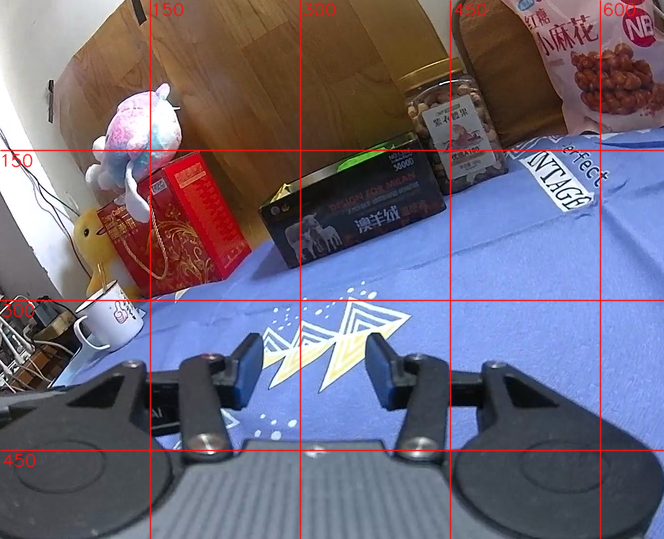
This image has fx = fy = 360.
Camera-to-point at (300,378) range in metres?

Approx. 0.237 meters.

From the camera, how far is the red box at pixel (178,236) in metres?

Approx. 0.510 meters.

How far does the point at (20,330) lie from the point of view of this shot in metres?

Approx. 0.648 meters.

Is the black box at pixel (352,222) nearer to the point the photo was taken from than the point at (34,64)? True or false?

True.

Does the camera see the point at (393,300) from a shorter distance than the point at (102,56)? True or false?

True.

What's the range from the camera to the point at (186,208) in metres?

Approx. 0.487 meters.

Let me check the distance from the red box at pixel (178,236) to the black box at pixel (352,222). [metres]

Approx. 0.281 meters.

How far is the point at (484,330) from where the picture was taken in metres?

Approx. 0.192 meters.

